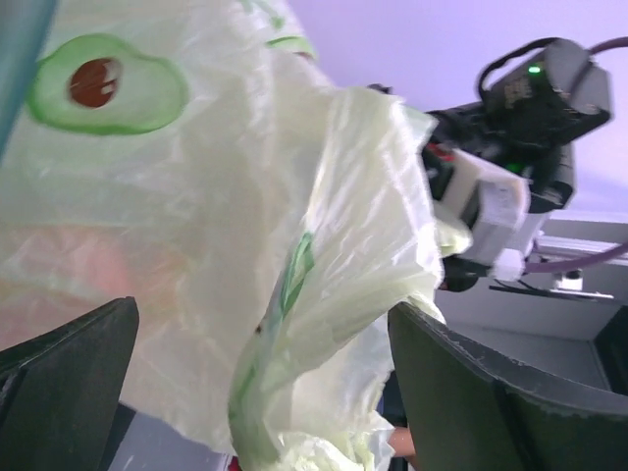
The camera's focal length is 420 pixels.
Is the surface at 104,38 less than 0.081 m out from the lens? no
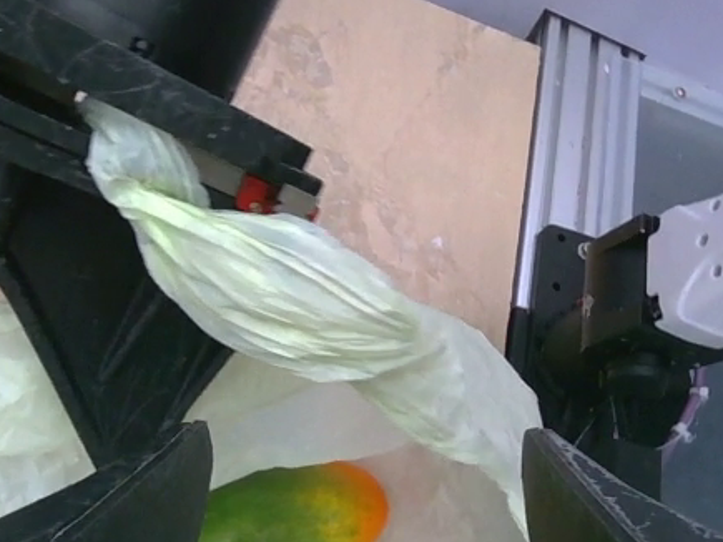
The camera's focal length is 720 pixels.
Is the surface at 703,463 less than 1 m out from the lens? yes
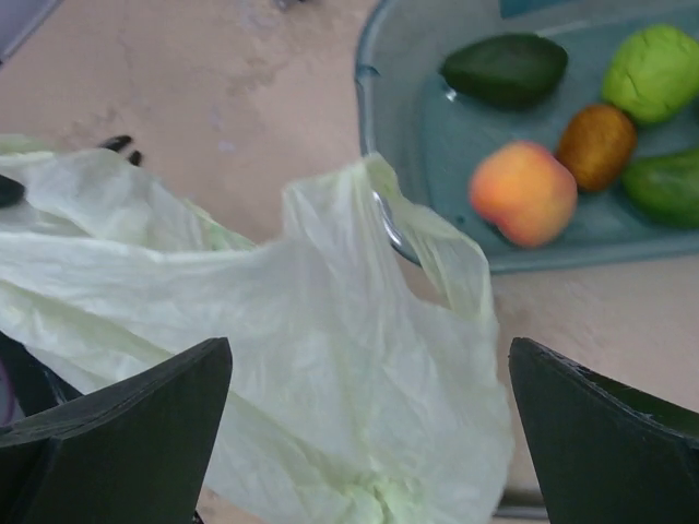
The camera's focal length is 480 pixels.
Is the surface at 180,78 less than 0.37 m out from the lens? no
